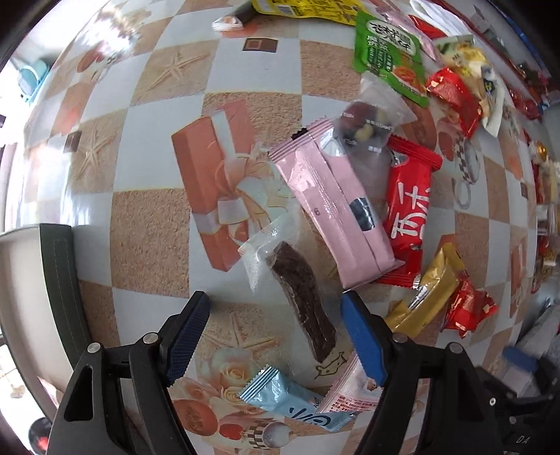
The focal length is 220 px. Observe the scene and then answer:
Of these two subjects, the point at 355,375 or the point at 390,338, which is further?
the point at 355,375

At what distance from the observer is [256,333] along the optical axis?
121 millimetres

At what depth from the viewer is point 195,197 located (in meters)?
0.117

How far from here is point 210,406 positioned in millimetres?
122

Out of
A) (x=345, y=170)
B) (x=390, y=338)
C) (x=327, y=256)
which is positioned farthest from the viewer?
(x=327, y=256)

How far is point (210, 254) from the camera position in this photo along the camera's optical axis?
4.68 inches

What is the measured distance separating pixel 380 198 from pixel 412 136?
0.066 m

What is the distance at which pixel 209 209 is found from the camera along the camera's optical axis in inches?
4.64

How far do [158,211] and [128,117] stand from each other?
8.1 centimetres

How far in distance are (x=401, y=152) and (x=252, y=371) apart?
16.9 centimetres

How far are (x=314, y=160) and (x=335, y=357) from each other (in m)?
0.123

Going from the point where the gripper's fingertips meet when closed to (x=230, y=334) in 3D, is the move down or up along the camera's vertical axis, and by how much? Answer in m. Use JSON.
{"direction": "down", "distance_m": 0.024}

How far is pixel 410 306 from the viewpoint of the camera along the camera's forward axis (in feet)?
0.363

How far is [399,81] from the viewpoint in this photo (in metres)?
0.116

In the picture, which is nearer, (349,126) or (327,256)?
(349,126)

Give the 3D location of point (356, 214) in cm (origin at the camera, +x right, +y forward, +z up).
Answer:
(4.0, 10.1, 1.2)

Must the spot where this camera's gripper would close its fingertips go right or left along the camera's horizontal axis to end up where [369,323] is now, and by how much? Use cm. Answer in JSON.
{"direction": "right", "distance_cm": 4.0}

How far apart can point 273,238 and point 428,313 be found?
0.114 meters

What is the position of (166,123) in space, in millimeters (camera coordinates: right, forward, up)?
(-71, 114, 75)

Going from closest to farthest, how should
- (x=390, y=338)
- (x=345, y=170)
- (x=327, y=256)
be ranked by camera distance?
(x=390, y=338), (x=345, y=170), (x=327, y=256)

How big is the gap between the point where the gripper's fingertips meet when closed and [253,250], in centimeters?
3.2

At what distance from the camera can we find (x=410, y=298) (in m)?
0.123

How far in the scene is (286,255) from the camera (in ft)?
0.337

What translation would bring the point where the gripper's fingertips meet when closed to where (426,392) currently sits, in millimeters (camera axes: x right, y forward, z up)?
(150, 1, -118)

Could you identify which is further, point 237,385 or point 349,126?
point 237,385

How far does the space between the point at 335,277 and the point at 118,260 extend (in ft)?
0.463

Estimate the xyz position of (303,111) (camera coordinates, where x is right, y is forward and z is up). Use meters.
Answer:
(0.018, 0.118, 0.080)
